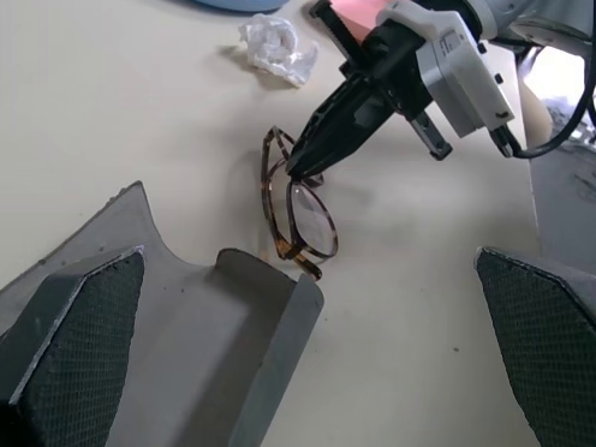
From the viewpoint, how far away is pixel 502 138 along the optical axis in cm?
28.0

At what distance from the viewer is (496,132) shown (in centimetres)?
27.5

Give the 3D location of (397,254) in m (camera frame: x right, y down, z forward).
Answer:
(0.061, 0.019, 0.302)

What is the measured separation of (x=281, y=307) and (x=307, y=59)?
27.0 centimetres

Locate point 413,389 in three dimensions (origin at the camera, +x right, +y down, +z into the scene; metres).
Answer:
(0.056, 0.081, 0.233)

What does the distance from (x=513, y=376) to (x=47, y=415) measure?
0.260 ft

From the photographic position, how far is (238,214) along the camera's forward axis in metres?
0.289

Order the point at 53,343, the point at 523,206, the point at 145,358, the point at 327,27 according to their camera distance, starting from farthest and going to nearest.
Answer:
the point at 523,206 > the point at 327,27 > the point at 145,358 > the point at 53,343

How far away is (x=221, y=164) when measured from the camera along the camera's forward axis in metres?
0.321

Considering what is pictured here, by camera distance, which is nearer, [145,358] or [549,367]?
[549,367]

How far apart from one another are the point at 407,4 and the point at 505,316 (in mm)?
227

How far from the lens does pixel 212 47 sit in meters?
0.454

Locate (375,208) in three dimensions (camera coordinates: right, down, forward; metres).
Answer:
(0.053, -0.010, 0.330)

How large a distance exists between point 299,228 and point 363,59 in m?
0.108

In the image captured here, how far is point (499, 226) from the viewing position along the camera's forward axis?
357mm

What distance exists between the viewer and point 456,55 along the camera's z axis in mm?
242

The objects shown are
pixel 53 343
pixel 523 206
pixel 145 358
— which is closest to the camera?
pixel 53 343

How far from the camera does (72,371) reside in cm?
6.6

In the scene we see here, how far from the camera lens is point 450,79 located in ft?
0.816

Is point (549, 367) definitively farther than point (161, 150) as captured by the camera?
No

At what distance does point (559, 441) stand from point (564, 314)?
20 mm

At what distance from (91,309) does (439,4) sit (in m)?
0.280

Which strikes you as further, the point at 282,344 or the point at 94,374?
the point at 282,344
